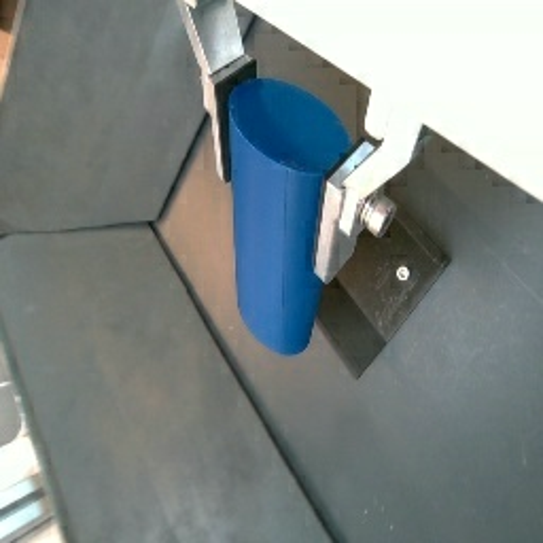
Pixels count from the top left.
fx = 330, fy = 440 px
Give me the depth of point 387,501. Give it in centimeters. Around 31 cm.
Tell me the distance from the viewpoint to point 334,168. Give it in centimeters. That's 11 cm.
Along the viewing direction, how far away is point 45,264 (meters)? Close to 0.44 m.
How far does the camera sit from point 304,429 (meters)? Estimated at 0.35 m.
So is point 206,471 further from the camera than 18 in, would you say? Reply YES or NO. NO
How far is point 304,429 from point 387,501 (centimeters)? My estimate is 9 cm.
